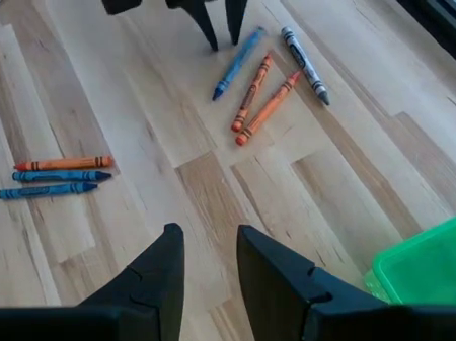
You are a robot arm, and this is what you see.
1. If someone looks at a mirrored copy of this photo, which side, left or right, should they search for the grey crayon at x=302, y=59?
left
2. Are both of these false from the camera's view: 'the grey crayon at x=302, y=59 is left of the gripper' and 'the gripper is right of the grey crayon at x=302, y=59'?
yes
